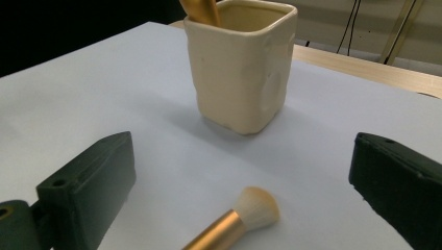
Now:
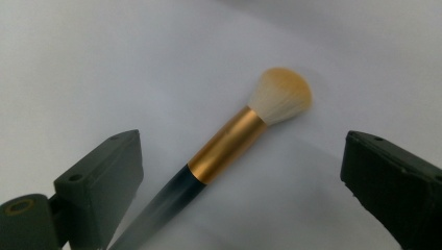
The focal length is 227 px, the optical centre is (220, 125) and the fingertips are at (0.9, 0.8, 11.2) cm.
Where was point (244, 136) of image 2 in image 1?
[227, 232]
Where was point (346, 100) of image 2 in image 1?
[307, 220]
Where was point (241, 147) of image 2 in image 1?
[223, 243]
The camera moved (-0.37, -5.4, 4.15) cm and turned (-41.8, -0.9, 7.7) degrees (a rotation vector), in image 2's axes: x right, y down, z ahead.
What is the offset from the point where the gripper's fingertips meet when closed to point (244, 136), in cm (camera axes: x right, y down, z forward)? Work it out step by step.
Match in image 1: (227, 232)
Lens distortion: small
With the camera's turn undone = (227, 232) rotated by (41.8, 0.9, -7.7) degrees = (233, 56)
Disparity in y = 56 - 136 = -80 px
Pixels from centre = 56 - 125 = -69 px
Depth = (focal length · move down - pixels from centre · move ahead) / disparity = (227 · (-5.4) - (-69) · 4.15) / (-80) = (-1225.8 - (-286.35)) / (-80) = -939.45 / (-80) = 11.7 cm
Right of the camera = (x - centre x) · depth / focal length = (244 - 220) · 11.7 / 227 = 1.2 cm
Down from the camera = (y - centre y) · depth / focal length = (136 - 125) · 11.7 / 227 = 0.6 cm
Offset = (right, down, depth) - fingertips = (1.2, 0.6, 11.7) - (0.9, 0.8, 11.2) = (0.3, -0.2, 0.5) cm
Between the fingers? maybe
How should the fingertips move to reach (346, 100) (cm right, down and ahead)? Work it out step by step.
Match in image 1: (307, 220)
Lens distortion: small
With the camera's turn undone = (307, 220) rotated by (41.8, 0.9, -7.7) degrees = (311, 34)
Disparity in y = 34 - 100 = -66 px
Pixels from centre = 34 - 125 = -91 px
Depth = (focal length · move down - pixels from centre · move ahead) / disparity = (227 · (-5.4) - (-91) · 4.15) / (-66) = (-1225.8 - (-377.65)) / (-66) = -848.15 / (-66) = 12.9 cm
Right of the camera = (x - centre x) · depth / focal length = (346 - 220) · 12.9 / 227 = 7.2 cm
Down from the camera = (y - centre y) · depth / focal length = (100 - 125) · 12.9 / 227 = -1.4 cm
Offset = (right, down, depth) - fingertips = (7.2, -1.4, 12.9) - (0.9, 0.8, 11.2) = (6.3, -2.2, 1.7) cm
Between the fingers? no
